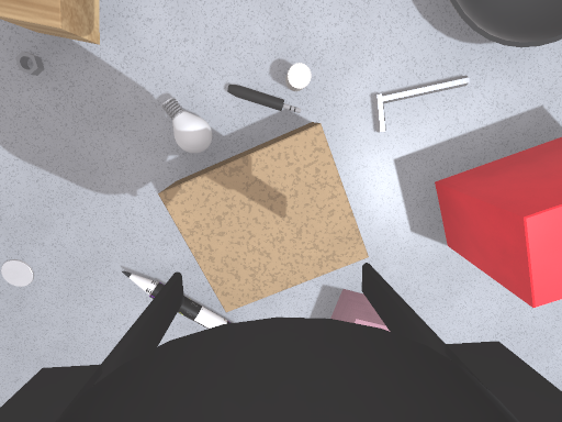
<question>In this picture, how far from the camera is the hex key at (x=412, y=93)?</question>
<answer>About 0.220 m</answer>
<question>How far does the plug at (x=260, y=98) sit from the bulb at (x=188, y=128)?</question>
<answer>About 0.056 m</answer>
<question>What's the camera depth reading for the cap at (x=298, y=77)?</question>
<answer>About 0.197 m</answer>
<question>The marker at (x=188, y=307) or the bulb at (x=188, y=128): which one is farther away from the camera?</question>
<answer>The marker</answer>
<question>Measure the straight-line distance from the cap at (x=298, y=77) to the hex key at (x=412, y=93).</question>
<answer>About 0.090 m</answer>
